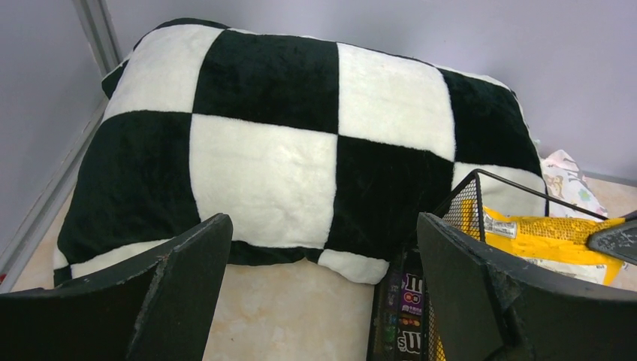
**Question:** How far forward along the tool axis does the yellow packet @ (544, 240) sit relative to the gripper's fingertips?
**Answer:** The gripper's remaining advance to be level with the yellow packet @ (544, 240) is 0.058 m.

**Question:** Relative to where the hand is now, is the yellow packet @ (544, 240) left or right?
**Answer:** To grasp the yellow packet @ (544, 240), the jaws have to slide right.

